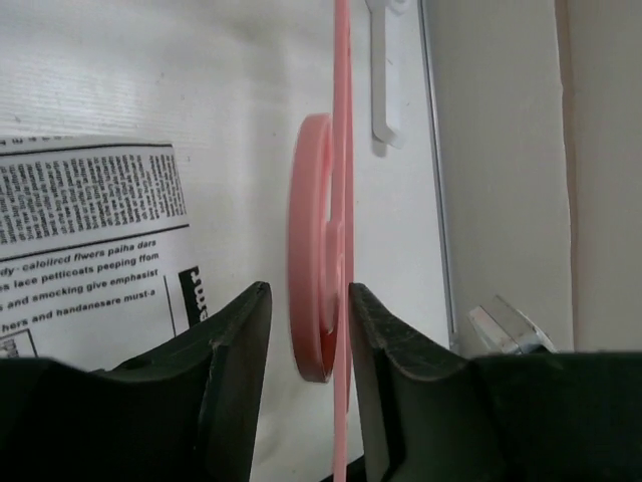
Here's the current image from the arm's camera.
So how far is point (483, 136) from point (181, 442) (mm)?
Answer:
613
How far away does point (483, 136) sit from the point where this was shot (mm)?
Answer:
582
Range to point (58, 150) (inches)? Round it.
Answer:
8
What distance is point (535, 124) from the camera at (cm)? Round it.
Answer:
54
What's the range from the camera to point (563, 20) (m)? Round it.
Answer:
0.55
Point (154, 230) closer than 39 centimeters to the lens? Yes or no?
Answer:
yes
